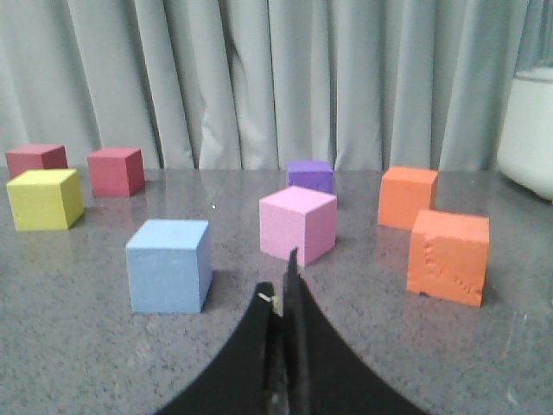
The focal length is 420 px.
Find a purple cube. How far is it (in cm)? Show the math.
Location: (314, 175)
Edges: (288, 177), (333, 177)
Size in the image = 333 - 288 = 45 px
Physical size ≈ 6.0 cm
Depth = focal length * physical size / size in the image = 420 * 6.0 / 45 = 56.0 cm
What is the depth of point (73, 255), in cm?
46.5
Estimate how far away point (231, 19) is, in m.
0.723
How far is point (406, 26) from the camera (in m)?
0.678
